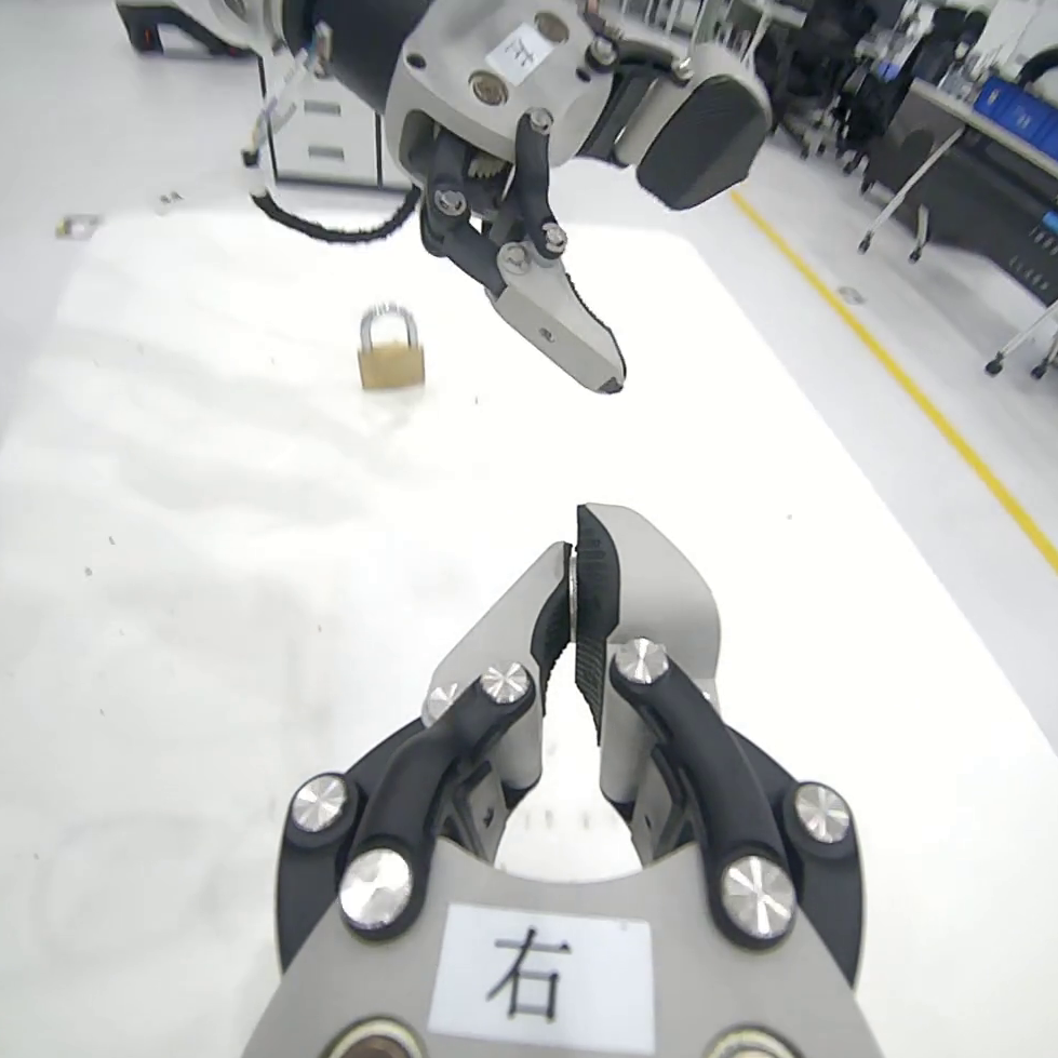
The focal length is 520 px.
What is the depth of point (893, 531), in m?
0.38
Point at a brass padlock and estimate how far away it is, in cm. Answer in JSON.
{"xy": [385, 365], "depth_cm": 36.2}
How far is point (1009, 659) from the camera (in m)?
1.29
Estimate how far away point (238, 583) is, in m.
0.27
